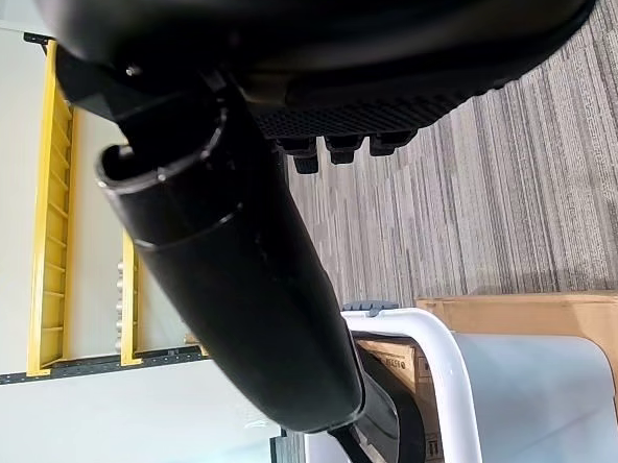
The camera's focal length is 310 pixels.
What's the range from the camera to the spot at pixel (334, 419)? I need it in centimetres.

8.7 cm

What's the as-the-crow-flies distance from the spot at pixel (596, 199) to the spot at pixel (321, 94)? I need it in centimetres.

69.6 cm

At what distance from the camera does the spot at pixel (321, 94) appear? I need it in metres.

0.061 m

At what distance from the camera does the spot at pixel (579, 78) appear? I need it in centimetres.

58.2 cm

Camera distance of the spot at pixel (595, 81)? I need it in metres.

0.559 m

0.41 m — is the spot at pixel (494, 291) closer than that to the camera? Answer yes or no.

No

